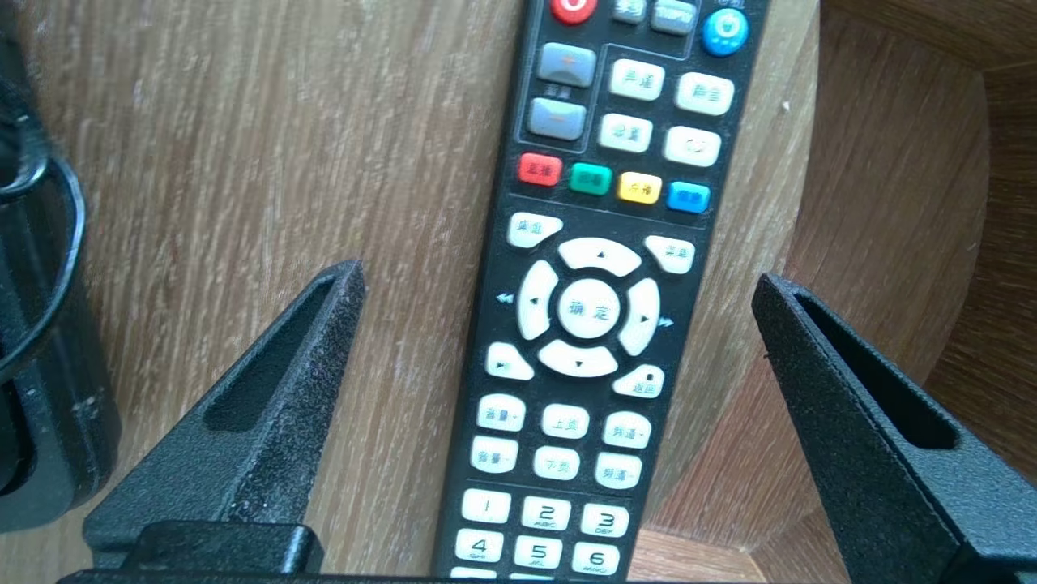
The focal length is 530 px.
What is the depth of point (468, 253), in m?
0.134
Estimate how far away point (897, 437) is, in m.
0.075
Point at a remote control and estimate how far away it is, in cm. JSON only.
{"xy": [632, 71], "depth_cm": 11.3}
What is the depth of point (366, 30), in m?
0.119
